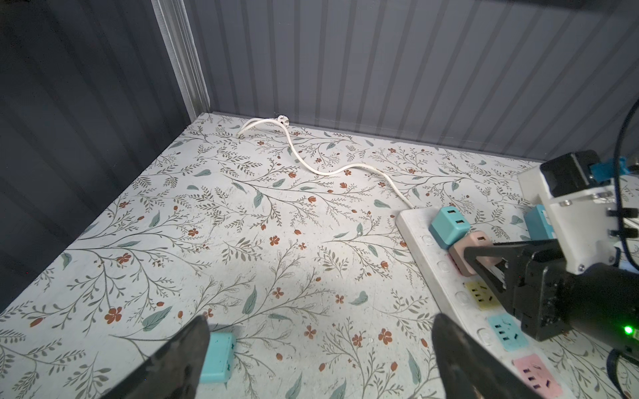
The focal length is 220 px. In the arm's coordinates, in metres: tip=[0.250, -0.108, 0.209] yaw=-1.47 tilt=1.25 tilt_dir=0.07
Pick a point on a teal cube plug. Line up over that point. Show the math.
Teal cube plug: at (449, 227)
Going straight down, the gripper lands at: (302, 395)
Error right in the image ≈ 0.194 m
Error up in the image ≈ 0.161 m
Image right, in the arm's axes = (cos(yaw), sin(yaw)) = (cos(-1.47), sin(-1.47)) = (0.101, -0.995)
Image up, in the arm's axes = (-sin(yaw), cos(yaw)) = (0.995, 0.101)
Move = error right × image right + error up × image up = 0.194 × (0.101, -0.995) + 0.161 × (0.995, 0.101) = (0.180, -0.177) m
New position = tip + move = (0.250, -0.108) + (0.180, -0.177) = (0.430, -0.285) m
Distance to move = √(0.180² + (-0.177)²) = 0.252 m
Lined up already (within 0.02 m)? 0.252 ≥ 0.02, so no
